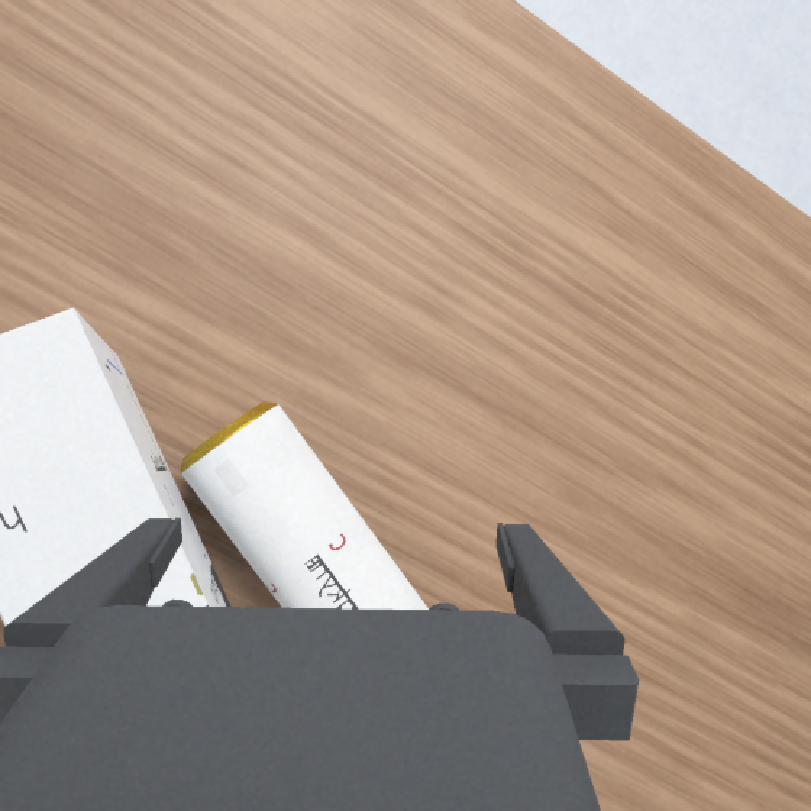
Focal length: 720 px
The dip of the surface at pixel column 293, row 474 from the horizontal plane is 26°.
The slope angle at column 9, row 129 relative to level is 0°.
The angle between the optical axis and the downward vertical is 15°.
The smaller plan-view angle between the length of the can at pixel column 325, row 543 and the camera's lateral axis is 53°.
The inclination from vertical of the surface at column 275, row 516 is 79°.
